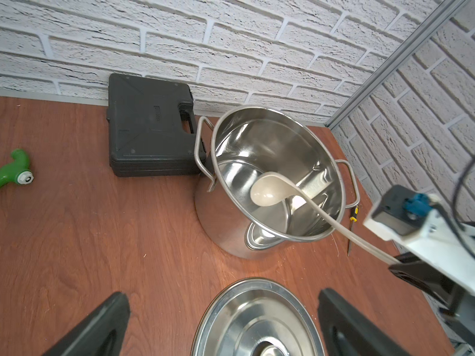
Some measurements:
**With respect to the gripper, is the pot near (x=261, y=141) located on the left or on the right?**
Right.

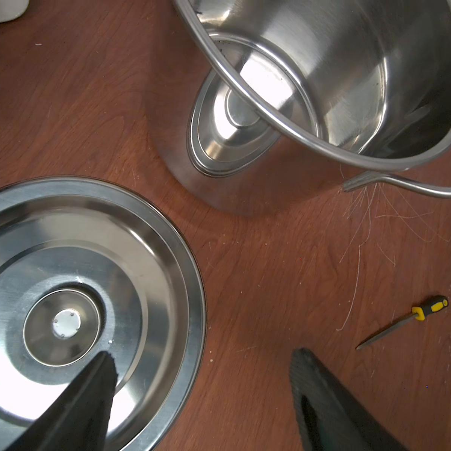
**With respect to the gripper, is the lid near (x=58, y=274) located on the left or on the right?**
Left.

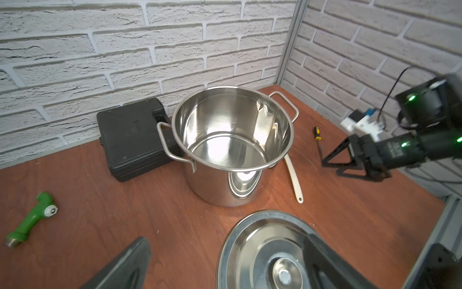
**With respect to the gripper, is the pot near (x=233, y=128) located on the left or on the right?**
Right.

